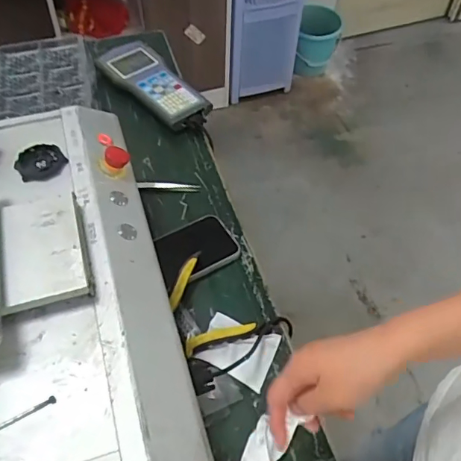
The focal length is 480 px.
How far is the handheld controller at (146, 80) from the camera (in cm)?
86.9
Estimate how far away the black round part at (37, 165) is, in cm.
56.5
